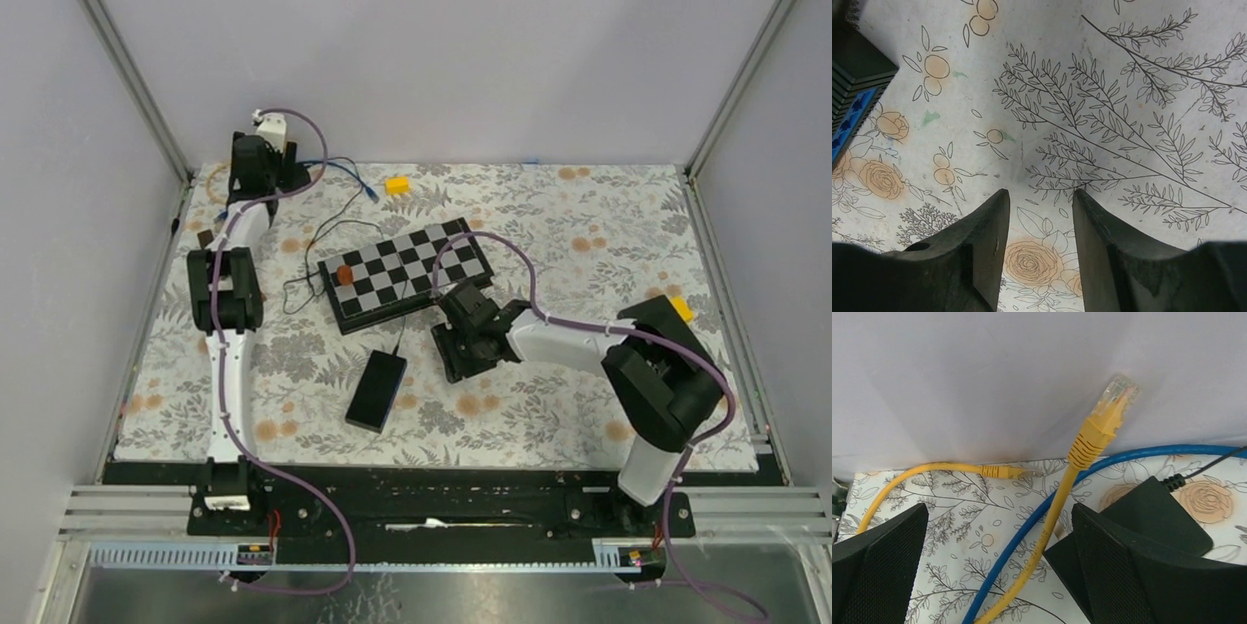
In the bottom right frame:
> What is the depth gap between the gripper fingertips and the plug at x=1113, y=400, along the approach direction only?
About 0.014 metres along the axis.
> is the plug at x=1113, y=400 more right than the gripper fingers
yes
